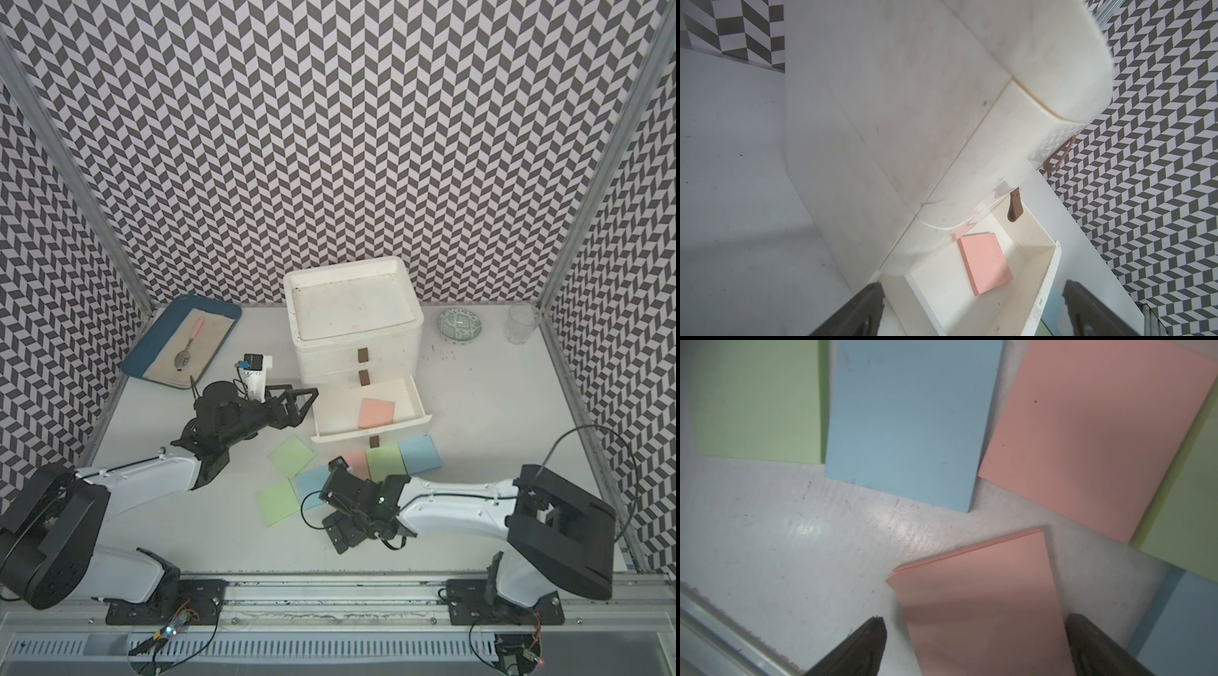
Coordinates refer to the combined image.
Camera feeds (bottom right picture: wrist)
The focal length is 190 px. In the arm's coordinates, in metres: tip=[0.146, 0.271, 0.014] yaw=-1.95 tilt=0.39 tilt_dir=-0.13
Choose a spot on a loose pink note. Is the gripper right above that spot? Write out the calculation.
Loose pink note: pixel (980, 602)
Spot straight below the gripper: (968, 621)
Error right in the image ≈ 0.007 m
Error up in the image ≈ 0.010 m
Image right, in the arm's axes = (cos(yaw), sin(yaw)) = (cos(-1.95), sin(-1.95)) = (-0.370, -0.929)
Image up, in the arm's axes = (-sin(yaw), cos(yaw)) = (0.929, -0.370)
Move = error right × image right + error up × image up = 0.007 × (-0.370, -0.929) + 0.010 × (0.929, -0.370) = (0.007, -0.010) m
Target = tip + move = (0.146, 0.271) + (0.007, -0.010) = (0.153, 0.261) m
Length of the move = √(0.007² + (-0.010)²) = 0.012 m
Lined up (within 0.02 m)? 0.012 < 0.02, so yes
